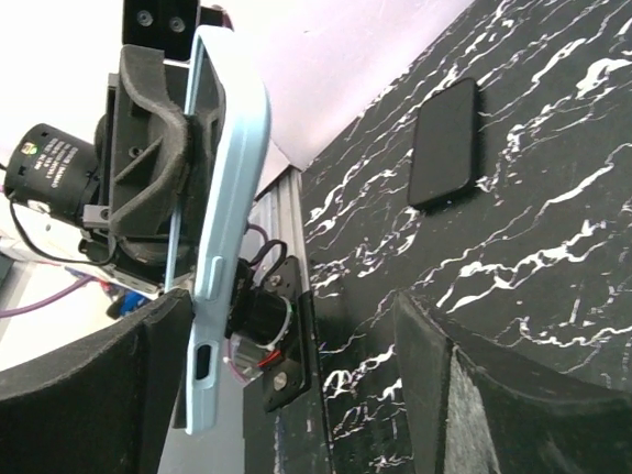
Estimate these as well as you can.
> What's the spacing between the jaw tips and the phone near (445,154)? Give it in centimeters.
37.1 centimeters
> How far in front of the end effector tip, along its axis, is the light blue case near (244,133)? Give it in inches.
0.6 inches
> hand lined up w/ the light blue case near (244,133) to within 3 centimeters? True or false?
false
